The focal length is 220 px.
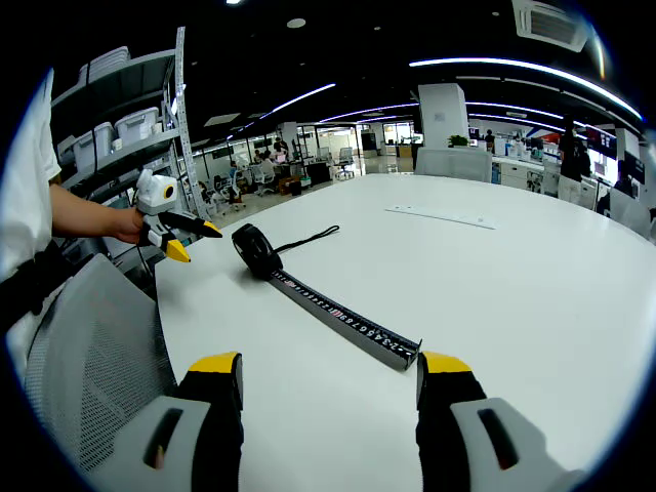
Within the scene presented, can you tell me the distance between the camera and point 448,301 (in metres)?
0.236

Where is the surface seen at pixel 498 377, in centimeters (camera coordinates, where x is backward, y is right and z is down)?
(-13.0, 15.3, 11.4)

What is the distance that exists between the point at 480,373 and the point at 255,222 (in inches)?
26.42

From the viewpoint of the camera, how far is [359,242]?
0.418 m

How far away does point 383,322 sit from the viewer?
0.753 feet

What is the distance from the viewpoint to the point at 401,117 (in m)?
4.908

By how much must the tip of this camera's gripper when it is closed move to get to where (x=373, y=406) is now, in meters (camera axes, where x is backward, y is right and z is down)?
(-0.019, 0.030, 0.064)

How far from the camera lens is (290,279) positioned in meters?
0.321

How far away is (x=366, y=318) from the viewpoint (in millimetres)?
221

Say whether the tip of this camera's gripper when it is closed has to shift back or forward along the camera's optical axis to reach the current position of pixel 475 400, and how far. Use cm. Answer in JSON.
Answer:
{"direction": "back", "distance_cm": 5.0}

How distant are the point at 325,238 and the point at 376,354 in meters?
0.308

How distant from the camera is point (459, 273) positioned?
11.01 inches

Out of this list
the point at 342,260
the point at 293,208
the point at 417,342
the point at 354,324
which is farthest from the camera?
the point at 293,208

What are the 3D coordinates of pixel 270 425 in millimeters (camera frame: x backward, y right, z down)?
(-135, -52, 146)

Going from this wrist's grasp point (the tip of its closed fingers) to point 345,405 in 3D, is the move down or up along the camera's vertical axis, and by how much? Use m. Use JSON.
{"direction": "down", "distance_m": 0.065}

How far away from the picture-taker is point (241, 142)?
5.185 m

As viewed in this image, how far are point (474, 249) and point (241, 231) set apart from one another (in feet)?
1.320

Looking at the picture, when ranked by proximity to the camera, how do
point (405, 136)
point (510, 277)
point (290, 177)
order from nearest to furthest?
point (510, 277) → point (290, 177) → point (405, 136)

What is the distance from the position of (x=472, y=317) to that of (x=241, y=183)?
5.971 m

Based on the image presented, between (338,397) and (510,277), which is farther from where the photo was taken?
(510,277)

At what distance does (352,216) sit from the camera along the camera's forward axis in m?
0.562

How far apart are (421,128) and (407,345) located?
5.629 m

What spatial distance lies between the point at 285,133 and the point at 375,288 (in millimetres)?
6231

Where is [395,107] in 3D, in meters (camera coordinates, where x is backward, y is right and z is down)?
(-4.782, 1.743, -4.059)

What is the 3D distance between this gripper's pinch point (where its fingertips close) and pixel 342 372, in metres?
0.074

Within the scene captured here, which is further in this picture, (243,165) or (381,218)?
(243,165)

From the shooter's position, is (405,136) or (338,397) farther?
(405,136)
